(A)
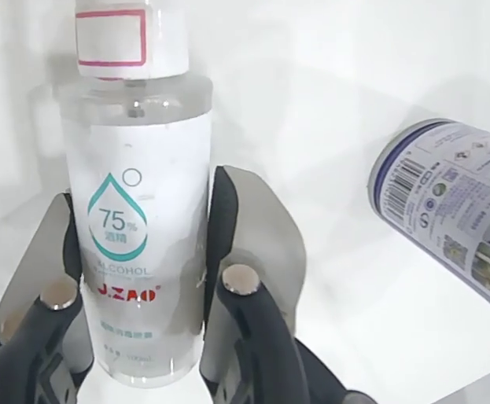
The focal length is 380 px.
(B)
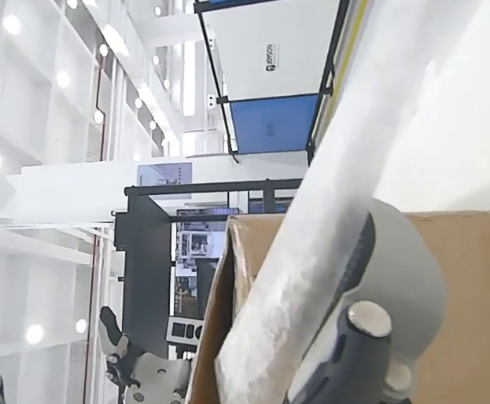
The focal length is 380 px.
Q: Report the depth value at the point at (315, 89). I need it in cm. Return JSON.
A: {"value_cm": 279.5}
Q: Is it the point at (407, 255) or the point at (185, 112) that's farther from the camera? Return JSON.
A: {"value": "point at (185, 112)"}
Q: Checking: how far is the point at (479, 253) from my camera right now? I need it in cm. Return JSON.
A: {"value_cm": 17.5}
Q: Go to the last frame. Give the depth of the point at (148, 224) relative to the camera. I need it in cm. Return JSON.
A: {"value_cm": 96.6}
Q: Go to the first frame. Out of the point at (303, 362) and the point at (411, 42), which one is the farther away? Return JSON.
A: {"value": "point at (411, 42)"}
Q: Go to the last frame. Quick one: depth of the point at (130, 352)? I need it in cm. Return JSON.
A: {"value_cm": 37.5}
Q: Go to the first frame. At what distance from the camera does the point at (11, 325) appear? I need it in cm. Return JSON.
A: {"value_cm": 7.5}
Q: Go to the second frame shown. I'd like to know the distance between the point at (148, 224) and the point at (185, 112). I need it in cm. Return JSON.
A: {"value_cm": 575.4}
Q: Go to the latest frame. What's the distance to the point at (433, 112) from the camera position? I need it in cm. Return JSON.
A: {"value_cm": 32.8}
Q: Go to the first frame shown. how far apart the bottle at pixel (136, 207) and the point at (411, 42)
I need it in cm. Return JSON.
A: {"value_cm": 10.7}
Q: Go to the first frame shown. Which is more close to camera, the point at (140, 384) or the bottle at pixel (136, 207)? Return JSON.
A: {"value": "bottle at pixel (136, 207)"}
